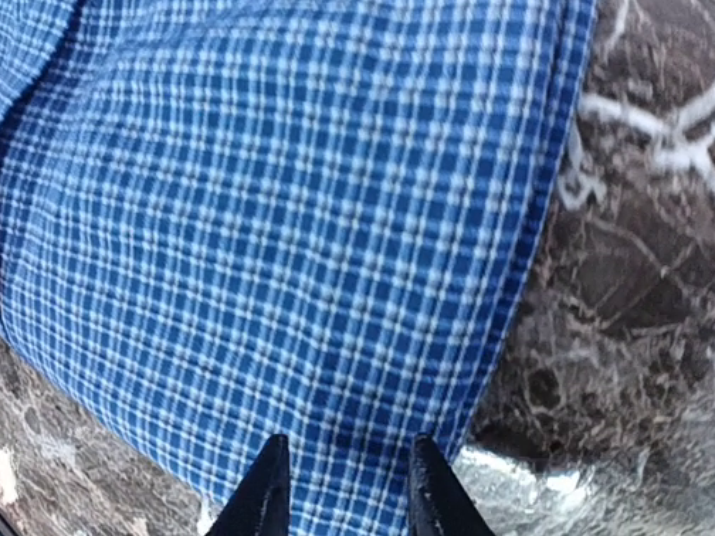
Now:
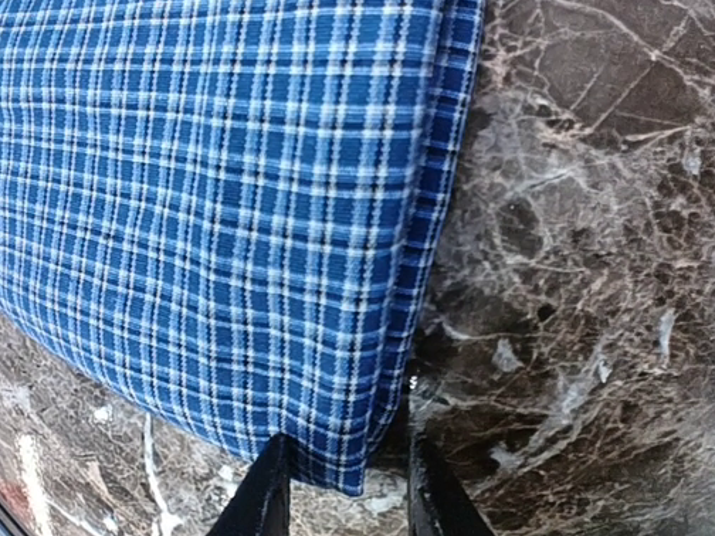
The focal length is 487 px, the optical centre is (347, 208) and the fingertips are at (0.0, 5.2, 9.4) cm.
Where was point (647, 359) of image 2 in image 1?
[626, 480]
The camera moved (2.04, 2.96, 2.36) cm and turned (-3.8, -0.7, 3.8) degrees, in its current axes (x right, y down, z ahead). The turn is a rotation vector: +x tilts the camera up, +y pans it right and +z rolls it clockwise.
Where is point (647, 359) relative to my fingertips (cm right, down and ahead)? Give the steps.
In image 1: (626, 480)
Lens distortion: too large to triangulate
Depth ~ 7.4 cm
Right of the camera ~ 5.5 cm
Down from the camera ~ 2.8 cm
From the fingertips = (right, down, depth) - fingertips = (5.5, 2.8, 7.4) - (0.0, 5.2, 9.4) = (5.5, -2.4, -2.0) cm
Would closing now pinch that exact spot? no
